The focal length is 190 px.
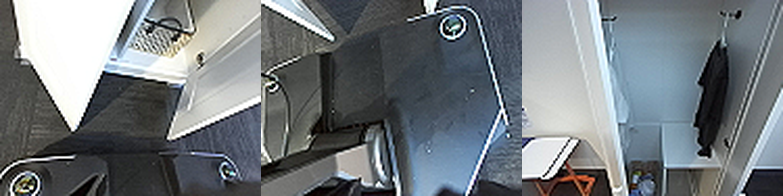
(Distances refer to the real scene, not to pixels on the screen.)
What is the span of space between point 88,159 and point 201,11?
944mm

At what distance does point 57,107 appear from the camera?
743 mm

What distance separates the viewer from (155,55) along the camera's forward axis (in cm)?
97.7

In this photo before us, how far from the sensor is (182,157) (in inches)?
22.02

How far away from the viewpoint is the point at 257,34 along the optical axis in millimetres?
651

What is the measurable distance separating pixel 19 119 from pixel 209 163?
66.5 cm

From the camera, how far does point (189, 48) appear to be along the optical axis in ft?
3.427

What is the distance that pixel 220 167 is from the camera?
0.571 metres

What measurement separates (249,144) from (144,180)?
83.6 centimetres

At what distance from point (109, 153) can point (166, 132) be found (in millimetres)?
295

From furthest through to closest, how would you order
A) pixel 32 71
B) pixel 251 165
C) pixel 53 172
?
pixel 251 165, pixel 32 71, pixel 53 172

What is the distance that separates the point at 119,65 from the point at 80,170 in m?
0.544

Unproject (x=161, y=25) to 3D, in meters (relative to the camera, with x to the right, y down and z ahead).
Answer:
(0.135, -0.310, 0.818)

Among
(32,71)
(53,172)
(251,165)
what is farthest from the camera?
(251,165)

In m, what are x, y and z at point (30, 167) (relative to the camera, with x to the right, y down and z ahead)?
(-0.215, 0.151, 0.396)

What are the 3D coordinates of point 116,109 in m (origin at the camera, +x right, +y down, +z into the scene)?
(-0.066, 0.052, 0.842)

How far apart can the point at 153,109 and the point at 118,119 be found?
0.643 feet

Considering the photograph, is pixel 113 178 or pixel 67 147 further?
pixel 67 147

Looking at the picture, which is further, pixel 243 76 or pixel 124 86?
pixel 124 86

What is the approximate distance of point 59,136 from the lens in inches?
27.64

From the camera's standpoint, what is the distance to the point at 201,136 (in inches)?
37.71

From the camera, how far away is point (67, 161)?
1.423 ft
